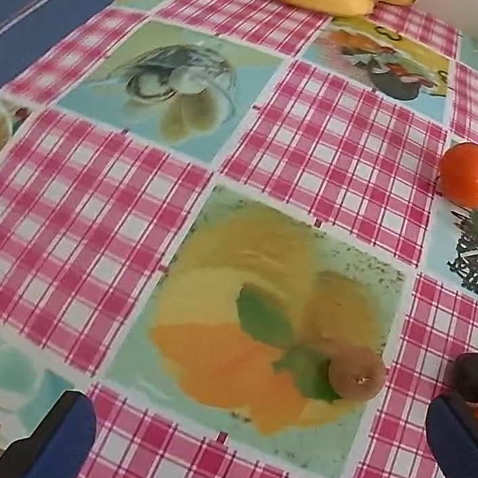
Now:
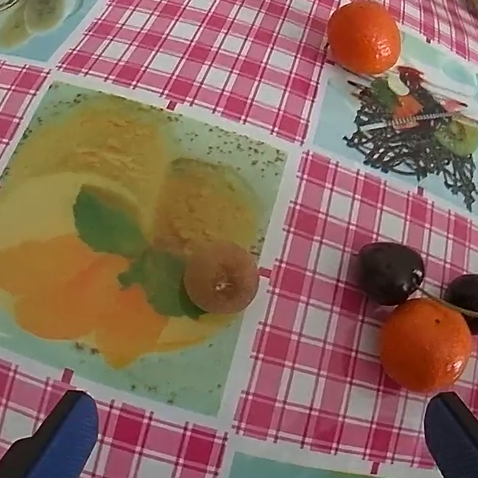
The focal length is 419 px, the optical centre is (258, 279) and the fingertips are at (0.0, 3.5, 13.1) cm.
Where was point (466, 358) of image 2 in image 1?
out of view
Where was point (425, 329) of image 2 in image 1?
out of view
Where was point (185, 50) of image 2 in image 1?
[326, 173]
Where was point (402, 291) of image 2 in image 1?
out of view
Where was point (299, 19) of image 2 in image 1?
[415, 150]
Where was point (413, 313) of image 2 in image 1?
out of view
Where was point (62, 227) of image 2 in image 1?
[226, 315]
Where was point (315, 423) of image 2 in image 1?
out of view
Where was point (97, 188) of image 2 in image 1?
[256, 287]
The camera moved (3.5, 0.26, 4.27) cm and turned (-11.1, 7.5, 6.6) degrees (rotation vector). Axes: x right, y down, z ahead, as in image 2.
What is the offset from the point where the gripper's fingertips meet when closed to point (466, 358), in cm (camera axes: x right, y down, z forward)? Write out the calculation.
Same point in image 1: out of view, so can't triangulate
Estimated depth ≈ 14.4 cm
Right of the camera ≈ 7.9 cm
Down from the camera ≈ 3.0 cm
From the fingertips = (right, down, depth) - fingertips = (7.9, 3.0, 14.4) - (0.0, 3.5, 13.1) = (7.9, -0.5, 1.3) cm
Between the fingers? no
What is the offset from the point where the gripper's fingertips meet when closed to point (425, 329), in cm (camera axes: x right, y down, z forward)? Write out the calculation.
Same point in image 1: out of view, so can't triangulate
Estimated depth ≈ 14.2 cm
Right of the camera ≈ 6.0 cm
Down from the camera ≈ 1.8 cm
From the fingertips = (right, down, depth) - fingertips = (6.0, 1.8, 14.2) - (0.0, 3.5, 13.1) = (6.0, -1.7, 1.1) cm
Between the fingers? no
